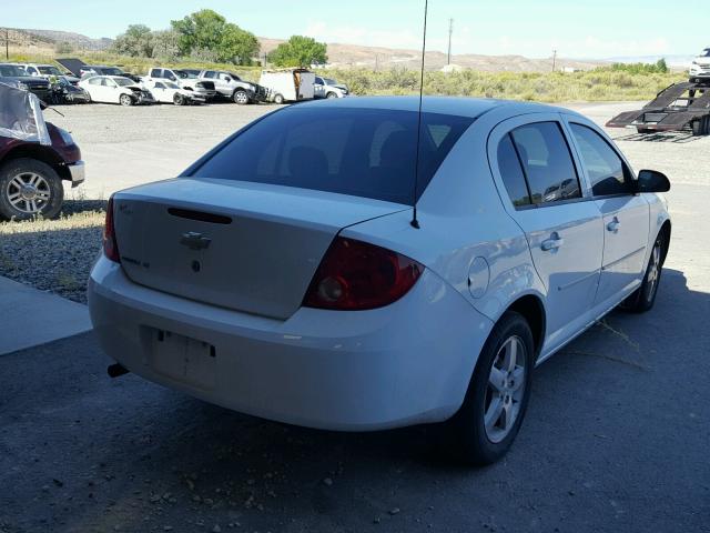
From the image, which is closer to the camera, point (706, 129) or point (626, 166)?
point (626, 166)

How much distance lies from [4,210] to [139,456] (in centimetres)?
604

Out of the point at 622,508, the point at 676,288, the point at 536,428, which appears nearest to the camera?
the point at 622,508

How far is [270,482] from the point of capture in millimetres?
3244

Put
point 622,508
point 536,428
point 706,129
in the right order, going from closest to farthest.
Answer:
1. point 622,508
2. point 536,428
3. point 706,129

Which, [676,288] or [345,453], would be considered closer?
[345,453]

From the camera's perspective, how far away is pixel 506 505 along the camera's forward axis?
3133 millimetres

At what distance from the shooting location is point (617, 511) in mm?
3121

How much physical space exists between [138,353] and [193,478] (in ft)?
2.01

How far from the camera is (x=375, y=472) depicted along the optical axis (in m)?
3.37

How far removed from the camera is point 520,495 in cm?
321

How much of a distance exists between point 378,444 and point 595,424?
3.96 ft

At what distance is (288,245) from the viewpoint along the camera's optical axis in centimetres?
279

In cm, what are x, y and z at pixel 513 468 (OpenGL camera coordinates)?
(75, -95, -346)

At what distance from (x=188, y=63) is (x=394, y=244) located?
77.6 meters

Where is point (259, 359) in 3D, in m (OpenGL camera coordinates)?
(-0.36, -0.35, -2.76)

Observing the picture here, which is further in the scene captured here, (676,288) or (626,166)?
(676,288)

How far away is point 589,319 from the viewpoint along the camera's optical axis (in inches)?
177

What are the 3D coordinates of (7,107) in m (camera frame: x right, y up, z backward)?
(-4.02, 1.84, -8.48)

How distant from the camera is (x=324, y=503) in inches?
122

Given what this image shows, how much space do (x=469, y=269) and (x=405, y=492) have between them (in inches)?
40.3

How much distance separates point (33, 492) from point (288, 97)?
39.6m

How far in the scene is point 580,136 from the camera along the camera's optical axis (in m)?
4.55
